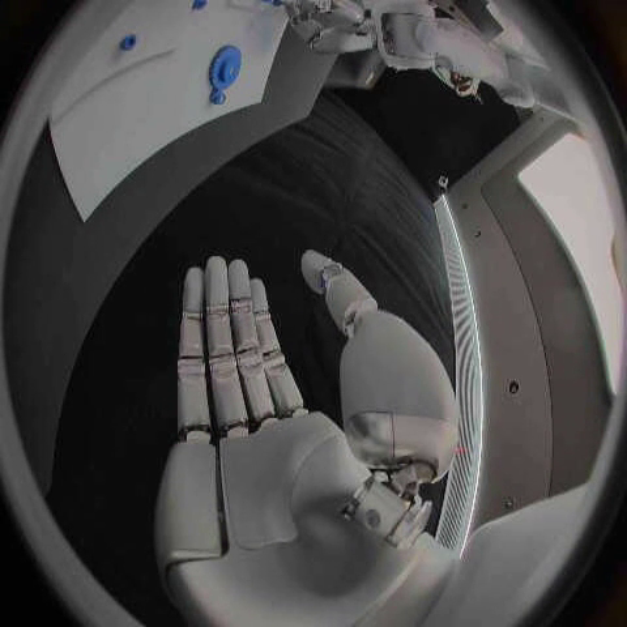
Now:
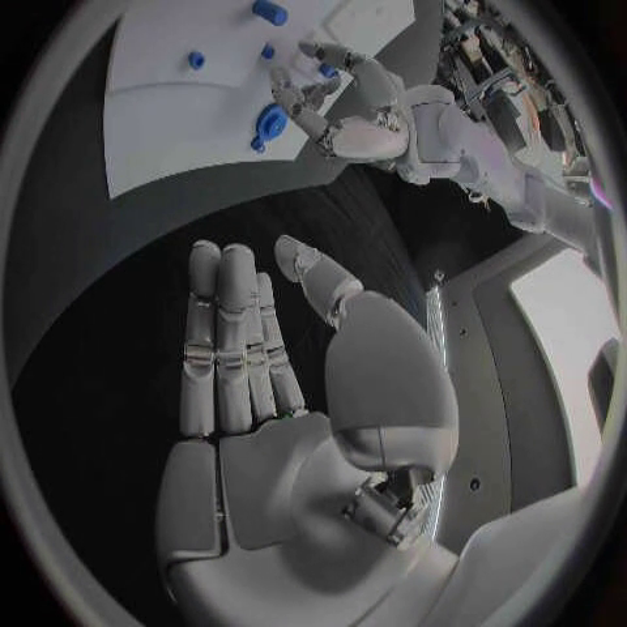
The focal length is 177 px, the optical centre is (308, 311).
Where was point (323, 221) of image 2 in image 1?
[310, 160]
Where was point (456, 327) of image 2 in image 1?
[470, 231]
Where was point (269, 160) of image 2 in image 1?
[234, 110]
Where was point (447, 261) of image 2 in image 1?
[449, 165]
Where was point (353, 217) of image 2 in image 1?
[340, 147]
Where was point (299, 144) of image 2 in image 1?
[261, 81]
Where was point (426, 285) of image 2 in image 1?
[432, 194]
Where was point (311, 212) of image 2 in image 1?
[296, 156]
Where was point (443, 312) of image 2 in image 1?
[454, 219]
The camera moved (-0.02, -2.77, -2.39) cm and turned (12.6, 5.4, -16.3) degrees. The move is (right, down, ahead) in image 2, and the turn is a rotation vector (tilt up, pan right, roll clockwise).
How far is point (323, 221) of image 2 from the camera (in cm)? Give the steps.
In image 1: (310, 160)
Lens distortion: too large to triangulate
Depth by eye ≈ 113.0 cm
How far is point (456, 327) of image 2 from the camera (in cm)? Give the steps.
In image 1: (470, 231)
Lens distortion: too large to triangulate
Depth by eye ≈ 164.1 cm
